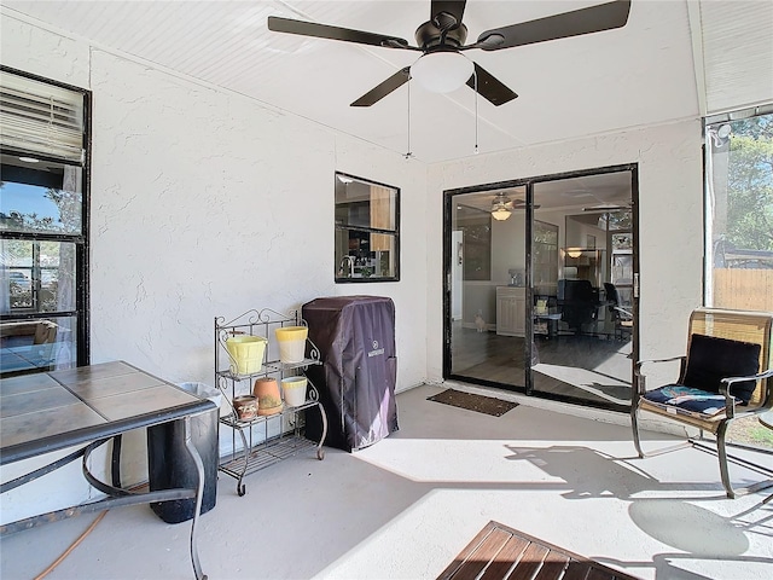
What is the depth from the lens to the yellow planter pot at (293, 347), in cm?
294.7
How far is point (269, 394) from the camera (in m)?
2.81
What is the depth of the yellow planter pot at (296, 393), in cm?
297.1
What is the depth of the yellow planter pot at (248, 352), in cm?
262.5
